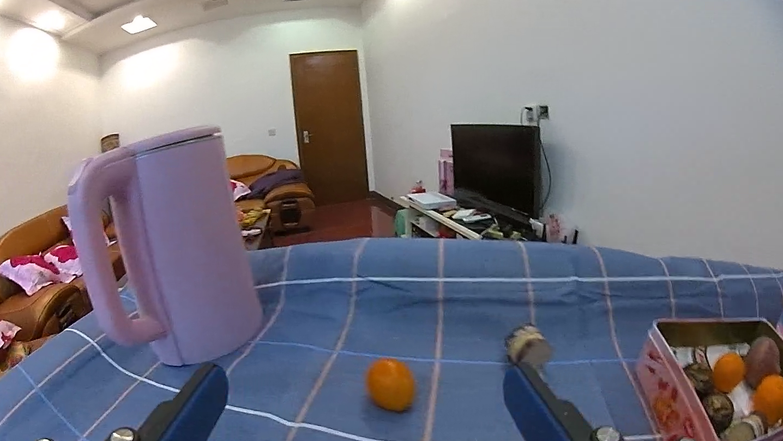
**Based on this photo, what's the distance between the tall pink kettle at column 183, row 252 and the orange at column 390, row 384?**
7.9 inches

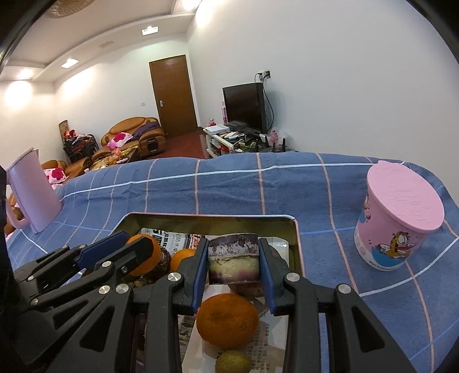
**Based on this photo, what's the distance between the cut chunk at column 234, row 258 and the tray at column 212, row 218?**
3.5 inches

